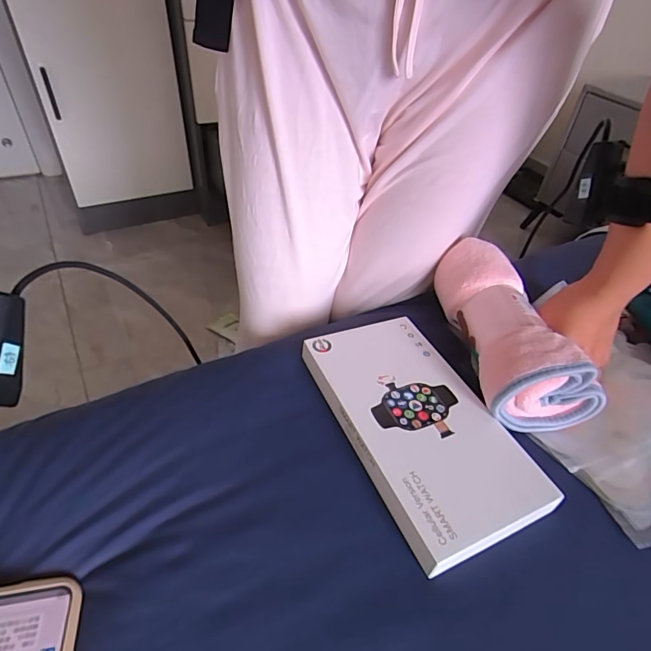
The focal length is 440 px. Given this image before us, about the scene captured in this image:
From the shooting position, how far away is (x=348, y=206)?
0.443m

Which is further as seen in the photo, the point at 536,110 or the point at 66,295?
the point at 66,295

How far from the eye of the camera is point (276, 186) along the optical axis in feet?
1.330

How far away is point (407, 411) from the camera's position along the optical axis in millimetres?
352

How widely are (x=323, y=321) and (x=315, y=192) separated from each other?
5.83 inches

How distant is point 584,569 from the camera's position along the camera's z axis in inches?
11.74

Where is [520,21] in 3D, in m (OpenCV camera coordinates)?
(0.144, -0.225, 0.319)

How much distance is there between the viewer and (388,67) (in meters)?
0.343

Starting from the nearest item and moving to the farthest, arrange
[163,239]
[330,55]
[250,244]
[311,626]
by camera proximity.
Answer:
[311,626]
[330,55]
[250,244]
[163,239]

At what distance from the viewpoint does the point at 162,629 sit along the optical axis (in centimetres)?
24.7

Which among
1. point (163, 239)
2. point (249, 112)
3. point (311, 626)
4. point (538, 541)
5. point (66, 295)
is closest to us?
point (311, 626)

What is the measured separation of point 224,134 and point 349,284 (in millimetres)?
198

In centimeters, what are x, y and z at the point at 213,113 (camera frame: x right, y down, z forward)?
(-27.6, -52.3, 108.9)

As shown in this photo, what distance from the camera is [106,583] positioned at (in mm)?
267

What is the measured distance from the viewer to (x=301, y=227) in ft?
1.376

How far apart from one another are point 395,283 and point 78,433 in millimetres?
323

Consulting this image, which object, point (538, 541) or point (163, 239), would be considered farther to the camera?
point (163, 239)

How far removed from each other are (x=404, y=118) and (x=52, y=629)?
446 mm

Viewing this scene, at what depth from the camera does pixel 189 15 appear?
936mm

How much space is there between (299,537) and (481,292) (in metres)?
0.271

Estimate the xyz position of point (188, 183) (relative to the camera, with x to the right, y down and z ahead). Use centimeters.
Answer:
(-40.6, -42.1, 131.3)

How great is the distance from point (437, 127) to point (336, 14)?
0.392 feet
